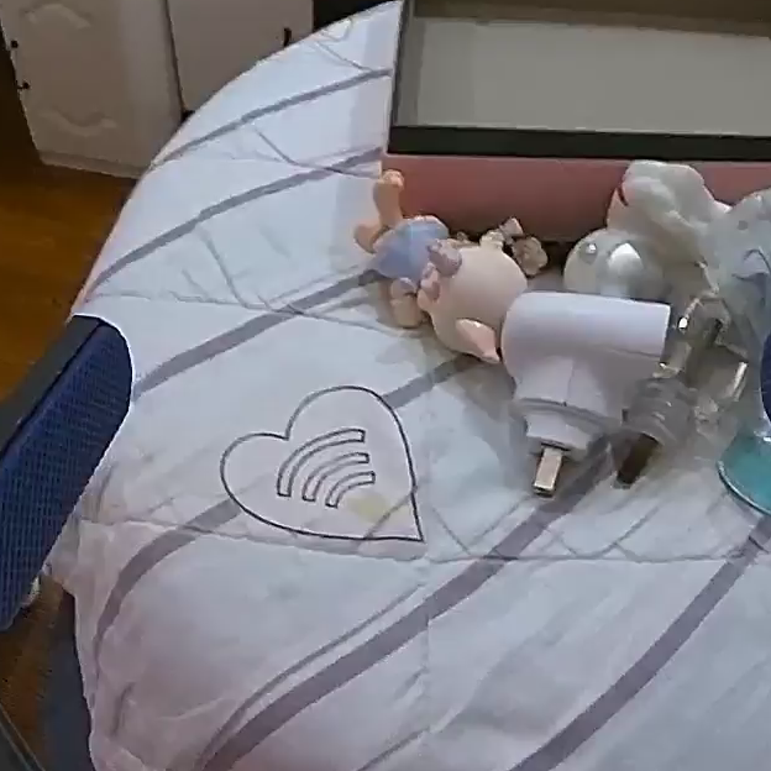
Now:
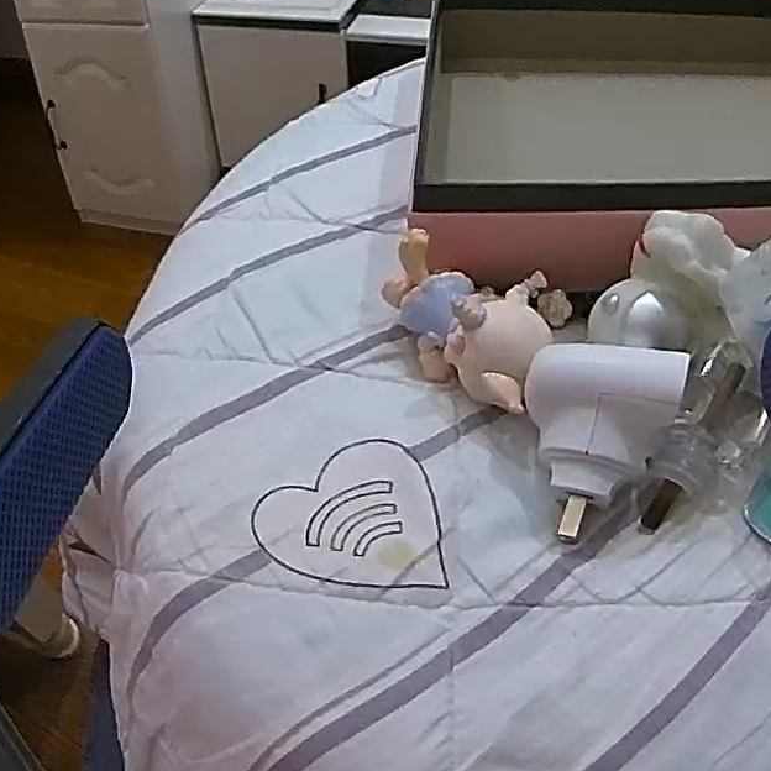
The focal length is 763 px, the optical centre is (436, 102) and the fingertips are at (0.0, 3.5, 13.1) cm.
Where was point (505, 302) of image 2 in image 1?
[480, 248]
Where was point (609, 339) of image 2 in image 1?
[586, 288]
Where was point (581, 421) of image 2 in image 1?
[558, 372]
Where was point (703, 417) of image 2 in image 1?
[680, 370]
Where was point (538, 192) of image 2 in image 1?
[514, 137]
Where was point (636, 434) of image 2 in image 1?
[613, 386]
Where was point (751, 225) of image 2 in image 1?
[731, 179]
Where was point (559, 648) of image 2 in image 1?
[534, 603]
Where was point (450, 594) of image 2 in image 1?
[424, 547]
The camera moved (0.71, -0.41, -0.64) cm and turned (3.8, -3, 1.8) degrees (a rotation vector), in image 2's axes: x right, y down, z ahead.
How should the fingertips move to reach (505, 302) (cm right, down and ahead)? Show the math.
Match in image 1: (480, 248)
Lens distortion: too large to triangulate
Depth by eye: about 28.6 cm
Right of the camera: about 2.7 cm
Down from the camera: about 7.7 cm
Offset = (right, down, depth) - fingertips = (2.7, 7.7, 28.6) - (0.0, 3.5, 13.1) = (2.7, 4.2, 15.5) cm
Between the fingers? no
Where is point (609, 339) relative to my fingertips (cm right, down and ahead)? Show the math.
Match in image 1: (586, 288)
Lens distortion: too large to triangulate
Depth by eye: about 27.3 cm
Right of the camera: about 6.5 cm
Down from the camera: about 8.9 cm
Offset = (right, down, depth) - fingertips = (6.5, 8.9, 27.3) - (0.0, 3.5, 13.1) = (6.5, 5.4, 14.2) cm
Between the fingers? no
